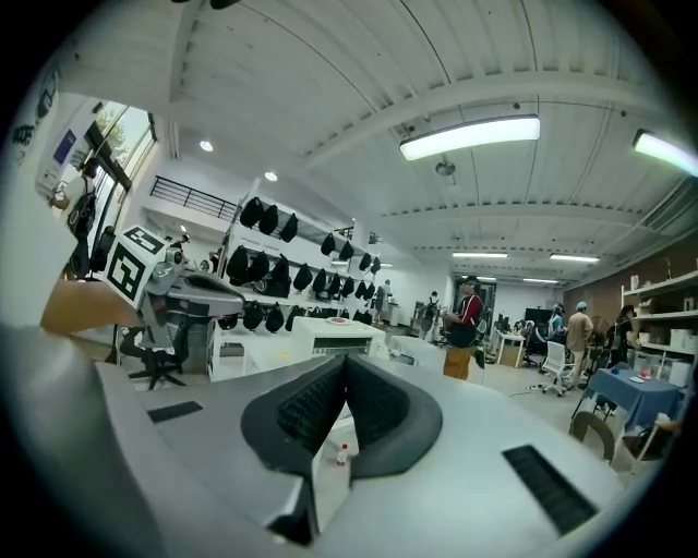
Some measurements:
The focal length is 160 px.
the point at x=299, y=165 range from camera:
2.11 m
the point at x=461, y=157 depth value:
1.48 m
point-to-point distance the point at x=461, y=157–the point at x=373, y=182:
1.34 m
